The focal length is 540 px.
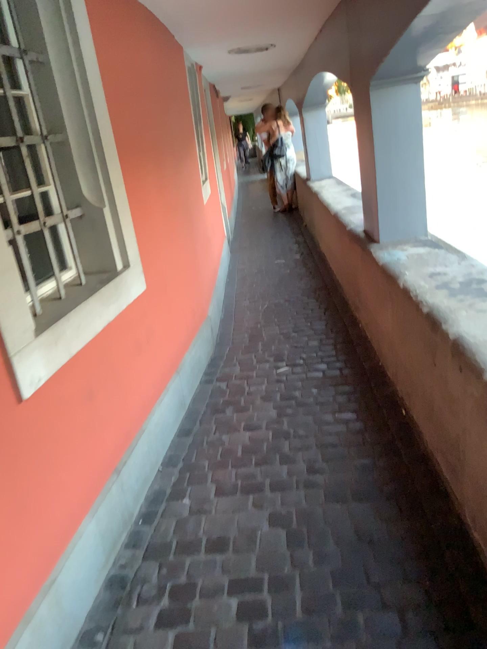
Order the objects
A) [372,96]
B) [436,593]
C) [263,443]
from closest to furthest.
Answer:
[436,593]
[263,443]
[372,96]

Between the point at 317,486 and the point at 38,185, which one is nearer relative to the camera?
the point at 38,185

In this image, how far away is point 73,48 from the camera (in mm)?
1959

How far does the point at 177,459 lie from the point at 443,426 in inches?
45.0

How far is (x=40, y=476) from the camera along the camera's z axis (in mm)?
1509

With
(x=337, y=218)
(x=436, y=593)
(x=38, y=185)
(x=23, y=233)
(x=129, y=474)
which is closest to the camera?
(x=436, y=593)

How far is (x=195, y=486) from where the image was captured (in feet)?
7.17

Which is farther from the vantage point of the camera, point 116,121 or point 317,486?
point 116,121

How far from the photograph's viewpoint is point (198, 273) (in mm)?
3549

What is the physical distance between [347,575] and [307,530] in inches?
9.3

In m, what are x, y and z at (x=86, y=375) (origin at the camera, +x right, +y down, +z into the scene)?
(-0.53, 0.20, 1.83)

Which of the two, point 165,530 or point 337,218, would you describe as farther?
point 337,218

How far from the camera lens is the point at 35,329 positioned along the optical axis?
1.61 m

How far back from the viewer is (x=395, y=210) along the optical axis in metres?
3.08

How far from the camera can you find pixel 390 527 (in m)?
1.82

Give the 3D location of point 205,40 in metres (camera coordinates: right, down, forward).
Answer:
(-0.26, -1.95, 3.77)

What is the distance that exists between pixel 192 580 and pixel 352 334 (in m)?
2.03

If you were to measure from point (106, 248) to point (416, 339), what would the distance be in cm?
130

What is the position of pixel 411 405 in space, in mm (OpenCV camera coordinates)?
(739, 387, 2355)

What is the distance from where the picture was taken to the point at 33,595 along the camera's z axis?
55.9 inches

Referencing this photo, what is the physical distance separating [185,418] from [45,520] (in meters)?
1.22

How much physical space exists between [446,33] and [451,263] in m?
0.97

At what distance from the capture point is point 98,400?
6.25 ft
